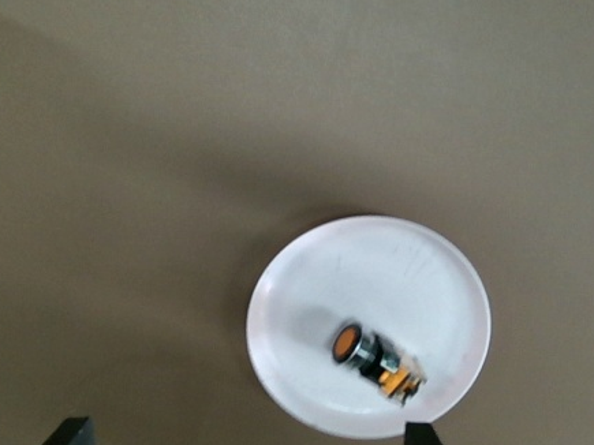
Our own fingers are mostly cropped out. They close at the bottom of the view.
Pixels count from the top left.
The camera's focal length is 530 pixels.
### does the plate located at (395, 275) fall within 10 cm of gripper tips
No.

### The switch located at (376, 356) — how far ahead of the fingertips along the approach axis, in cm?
22.5 cm.

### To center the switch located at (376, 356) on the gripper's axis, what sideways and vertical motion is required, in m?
Right: 0.078 m, then down: 0.052 m.

